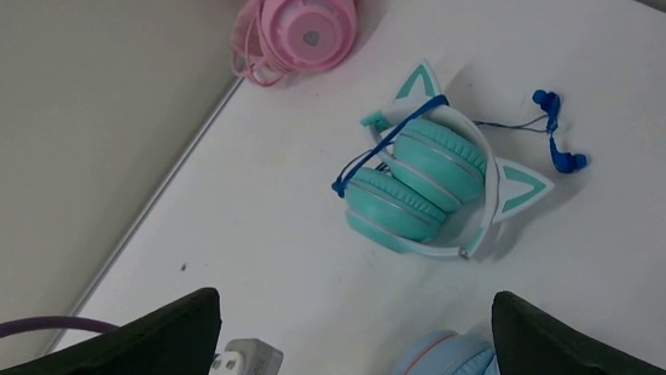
1. Horizontally in the camera view, the space between the all-pink headphones and the blue ear cup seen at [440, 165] lies on which side of the all-pink headphones, left or right?
right
2. To push the blue ear cup off the nearer of the photo's left and right edges, which side of it do I poke, right or left?
left
3. Scanning the image like a line of Arabic text, which would you come to first, the cat ear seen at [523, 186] or the all-pink headphones?
the cat ear
4. If a gradient fades the image to black at its bottom edge, which of the blue ear cup or the all-pink headphones would be dimmed more?
the blue ear cup
